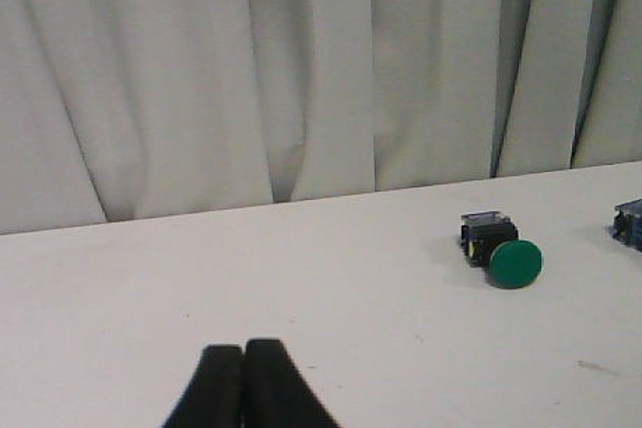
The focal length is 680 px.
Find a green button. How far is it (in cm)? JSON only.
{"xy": [516, 259], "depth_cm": 50.0}
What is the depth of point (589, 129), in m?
0.68
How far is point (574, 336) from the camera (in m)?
0.45
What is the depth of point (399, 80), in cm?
63.5
